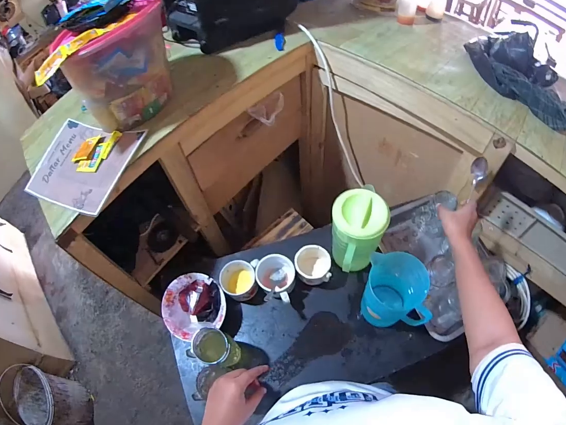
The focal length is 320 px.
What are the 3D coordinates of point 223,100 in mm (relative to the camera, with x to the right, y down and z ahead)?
(-141, -250, 681)

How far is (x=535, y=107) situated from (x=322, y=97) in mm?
614

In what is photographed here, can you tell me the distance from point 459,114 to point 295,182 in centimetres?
79.2

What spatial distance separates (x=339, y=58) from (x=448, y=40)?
0.383 meters

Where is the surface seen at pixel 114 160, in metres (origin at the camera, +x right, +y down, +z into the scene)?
(-0.359, -0.107, 0.596)

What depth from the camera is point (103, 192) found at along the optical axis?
55.1 centimetres

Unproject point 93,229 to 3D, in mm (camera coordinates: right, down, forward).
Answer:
(-567, 48, 826)

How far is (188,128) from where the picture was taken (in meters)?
0.657

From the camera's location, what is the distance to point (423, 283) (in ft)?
1.804

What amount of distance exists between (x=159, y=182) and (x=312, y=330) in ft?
1.950

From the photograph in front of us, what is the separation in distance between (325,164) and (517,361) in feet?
3.176

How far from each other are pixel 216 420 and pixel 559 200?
107.2 centimetres

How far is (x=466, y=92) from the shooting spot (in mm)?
634

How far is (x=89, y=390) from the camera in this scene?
132.2 cm

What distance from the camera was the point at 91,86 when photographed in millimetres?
518

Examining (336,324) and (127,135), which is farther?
(336,324)

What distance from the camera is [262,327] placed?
70.0 centimetres

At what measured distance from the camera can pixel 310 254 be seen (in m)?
0.736

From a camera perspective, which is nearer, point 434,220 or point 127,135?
point 127,135

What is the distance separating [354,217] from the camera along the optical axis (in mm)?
598
